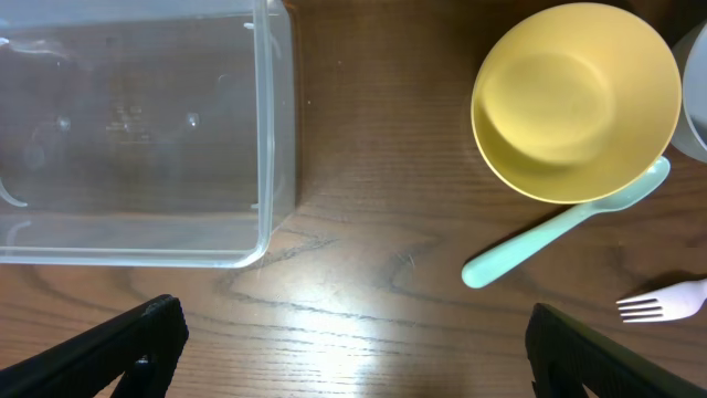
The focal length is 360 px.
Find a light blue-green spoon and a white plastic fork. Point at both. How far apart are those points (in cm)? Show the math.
Light blue-green spoon: at (499, 260), depth: about 27.3 cm
White plastic fork: at (671, 303), depth: about 25.7 cm
Offset across the image: about 12.2 cm
Depth offset = 27.3 - 25.7 = 1.6 cm
Distance = sqrt(offset across the image^2 + depth offset^2) = sqrt(12.2^2 + 1.6^2) = 12.3 cm
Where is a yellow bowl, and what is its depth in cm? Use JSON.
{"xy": [576, 98], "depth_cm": 25.5}
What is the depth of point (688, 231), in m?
0.258
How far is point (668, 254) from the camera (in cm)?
26.1
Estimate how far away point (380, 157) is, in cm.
27.9
